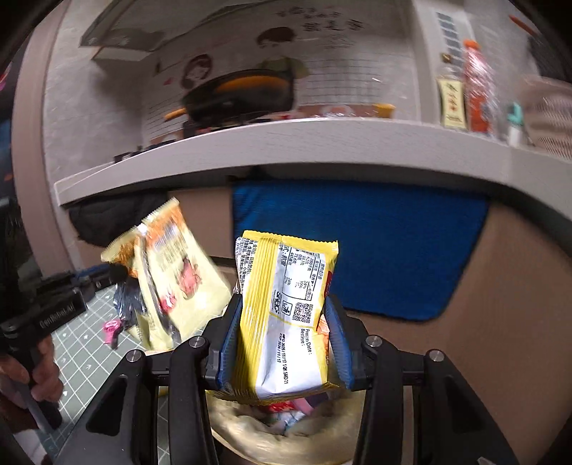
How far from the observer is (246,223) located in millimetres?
324

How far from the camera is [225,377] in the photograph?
6.2 cm

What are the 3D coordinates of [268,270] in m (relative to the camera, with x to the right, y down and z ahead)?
(-0.008, 0.014, 0.105)

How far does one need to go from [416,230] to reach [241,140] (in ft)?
0.835

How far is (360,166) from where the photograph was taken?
25.1cm

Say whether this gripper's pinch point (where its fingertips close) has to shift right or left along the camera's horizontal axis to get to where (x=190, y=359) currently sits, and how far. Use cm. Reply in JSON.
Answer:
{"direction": "left", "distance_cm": 3.2}

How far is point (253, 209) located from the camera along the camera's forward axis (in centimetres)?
31.3

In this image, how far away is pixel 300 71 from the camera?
0.648 meters

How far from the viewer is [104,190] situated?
15.35 inches

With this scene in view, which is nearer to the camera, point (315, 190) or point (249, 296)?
point (249, 296)

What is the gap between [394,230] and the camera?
0.860ft

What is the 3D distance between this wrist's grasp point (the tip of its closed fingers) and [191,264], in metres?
0.087

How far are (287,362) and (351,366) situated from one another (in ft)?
0.093

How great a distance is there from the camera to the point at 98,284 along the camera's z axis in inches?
5.47

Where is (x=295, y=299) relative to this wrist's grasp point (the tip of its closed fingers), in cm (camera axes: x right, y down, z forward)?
(0.4, -1.1, -3.2)

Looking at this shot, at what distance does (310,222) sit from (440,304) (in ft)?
0.837

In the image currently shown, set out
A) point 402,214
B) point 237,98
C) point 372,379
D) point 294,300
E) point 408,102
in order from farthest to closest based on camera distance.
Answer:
point 408,102 > point 237,98 > point 402,214 > point 294,300 > point 372,379

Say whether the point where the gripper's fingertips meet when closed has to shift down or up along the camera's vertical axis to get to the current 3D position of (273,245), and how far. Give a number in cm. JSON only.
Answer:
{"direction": "up", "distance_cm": 3.5}

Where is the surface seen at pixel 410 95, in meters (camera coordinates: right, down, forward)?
(0.460, -0.532, 0.567)

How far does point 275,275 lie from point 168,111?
1.191m

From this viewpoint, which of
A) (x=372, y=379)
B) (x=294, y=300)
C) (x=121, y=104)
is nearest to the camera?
(x=372, y=379)

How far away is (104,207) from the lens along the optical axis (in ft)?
1.426

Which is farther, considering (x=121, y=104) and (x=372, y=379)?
(x=121, y=104)

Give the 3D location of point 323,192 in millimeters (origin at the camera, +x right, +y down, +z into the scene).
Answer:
(50, -64, 275)

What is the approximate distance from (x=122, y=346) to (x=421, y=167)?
0.603 m

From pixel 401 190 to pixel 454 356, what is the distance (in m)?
0.326

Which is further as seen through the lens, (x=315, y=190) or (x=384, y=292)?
(x=384, y=292)
